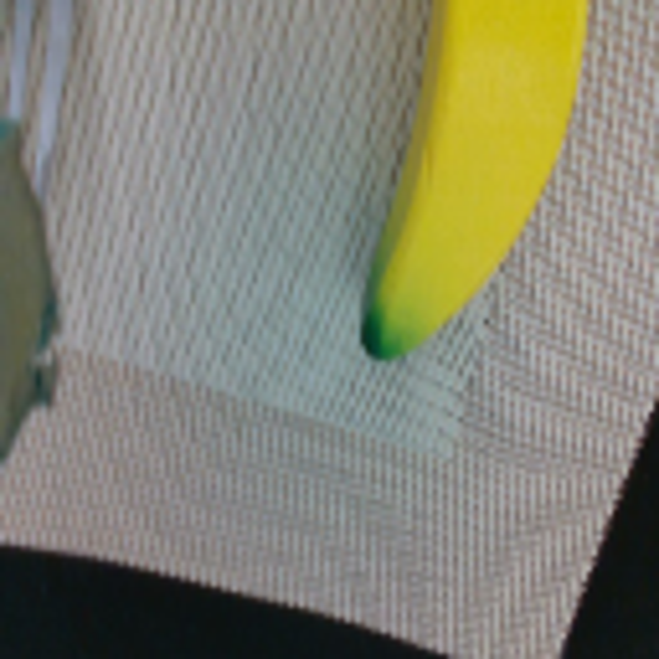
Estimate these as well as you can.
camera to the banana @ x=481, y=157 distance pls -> Approximately 9.4 centimetres.
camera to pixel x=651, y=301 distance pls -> Approximately 13.0 centimetres.
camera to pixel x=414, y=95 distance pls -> Approximately 11.6 centimetres.
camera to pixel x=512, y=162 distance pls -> Approximately 9.5 centimetres.
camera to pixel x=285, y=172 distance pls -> Approximately 12.2 centimetres.
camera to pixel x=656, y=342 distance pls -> Approximately 13.3 centimetres.
